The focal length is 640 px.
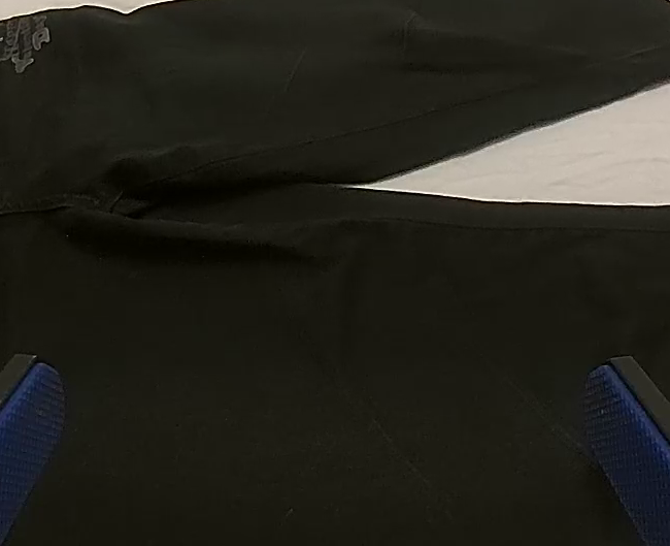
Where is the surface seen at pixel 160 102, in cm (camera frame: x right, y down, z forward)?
(-13.7, -13.1, 47.5)

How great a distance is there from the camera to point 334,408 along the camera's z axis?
0.335m

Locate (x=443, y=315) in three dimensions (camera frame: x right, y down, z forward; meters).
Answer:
(0.063, 0.025, 0.369)

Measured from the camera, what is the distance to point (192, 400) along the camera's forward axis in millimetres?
334

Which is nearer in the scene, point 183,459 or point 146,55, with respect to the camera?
point 183,459

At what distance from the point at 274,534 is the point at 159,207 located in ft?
0.717

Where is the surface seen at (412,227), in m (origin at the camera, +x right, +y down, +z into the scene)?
(0.049, -0.029, 0.404)

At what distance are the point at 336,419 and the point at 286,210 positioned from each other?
144 millimetres

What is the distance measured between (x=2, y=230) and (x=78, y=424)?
0.511 feet

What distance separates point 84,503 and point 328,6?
46.8 cm

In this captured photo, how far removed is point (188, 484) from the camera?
1.006ft

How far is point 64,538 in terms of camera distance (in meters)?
0.286

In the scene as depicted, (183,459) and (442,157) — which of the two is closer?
(183,459)

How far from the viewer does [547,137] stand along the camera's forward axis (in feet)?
1.500

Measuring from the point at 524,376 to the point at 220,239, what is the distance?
0.645 ft

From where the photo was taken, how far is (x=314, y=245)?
39.3 centimetres

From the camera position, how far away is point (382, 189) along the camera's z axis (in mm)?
425

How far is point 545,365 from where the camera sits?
0.351 metres

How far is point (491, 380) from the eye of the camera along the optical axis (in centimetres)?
34.6

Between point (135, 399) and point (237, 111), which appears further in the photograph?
point (237, 111)

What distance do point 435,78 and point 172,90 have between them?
21.3 centimetres
